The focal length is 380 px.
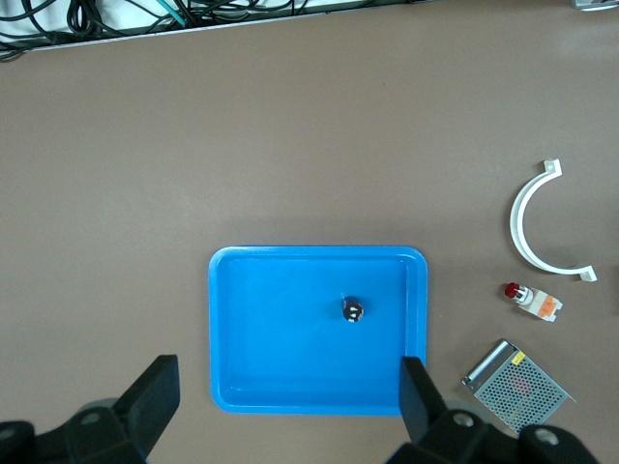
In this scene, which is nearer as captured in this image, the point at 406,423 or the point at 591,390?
the point at 406,423

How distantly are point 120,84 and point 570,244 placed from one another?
2.487 ft

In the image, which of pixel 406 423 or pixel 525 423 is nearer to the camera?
pixel 406 423

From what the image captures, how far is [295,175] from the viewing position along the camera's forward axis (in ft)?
1.94

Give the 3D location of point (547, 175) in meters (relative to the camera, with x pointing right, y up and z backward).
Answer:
(0.356, 0.092, -0.563)

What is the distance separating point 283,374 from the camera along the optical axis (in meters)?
0.61

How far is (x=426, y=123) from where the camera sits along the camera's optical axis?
58.5 centimetres

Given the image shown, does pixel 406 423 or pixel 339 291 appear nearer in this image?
pixel 406 423

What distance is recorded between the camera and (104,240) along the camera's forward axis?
23.78 inches

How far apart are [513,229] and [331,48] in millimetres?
399

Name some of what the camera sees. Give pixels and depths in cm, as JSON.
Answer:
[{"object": "blue tray", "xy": [220, 328], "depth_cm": 58.5}]

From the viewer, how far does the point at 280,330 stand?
0.60 meters

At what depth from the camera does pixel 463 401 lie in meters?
0.60

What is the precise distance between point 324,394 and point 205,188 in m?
0.38

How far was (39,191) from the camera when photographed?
1.978 ft

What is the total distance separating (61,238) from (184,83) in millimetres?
321

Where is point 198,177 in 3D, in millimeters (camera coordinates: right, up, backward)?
(-181, 94, -596)

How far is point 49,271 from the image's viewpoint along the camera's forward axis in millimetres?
608
